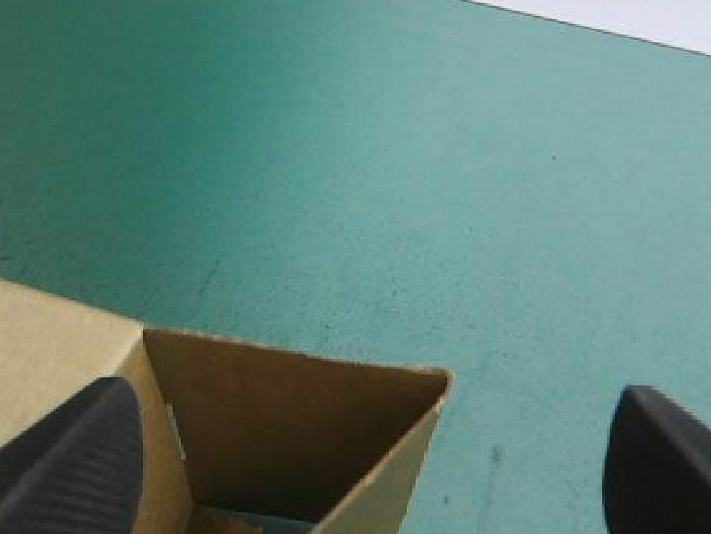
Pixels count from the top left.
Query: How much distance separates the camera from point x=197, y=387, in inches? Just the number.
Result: 12.2
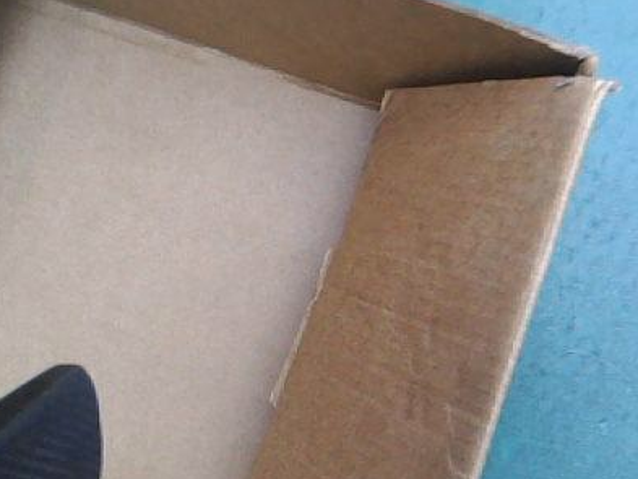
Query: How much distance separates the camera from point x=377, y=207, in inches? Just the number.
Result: 10.7
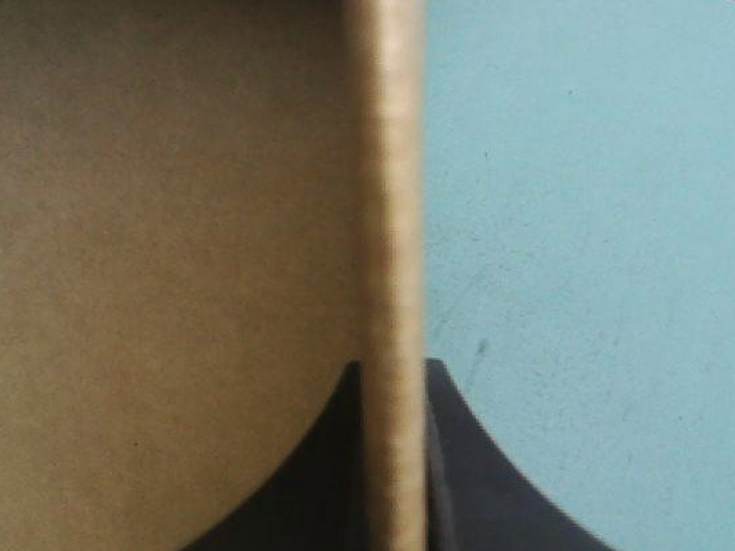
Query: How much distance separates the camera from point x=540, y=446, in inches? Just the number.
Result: 16.6
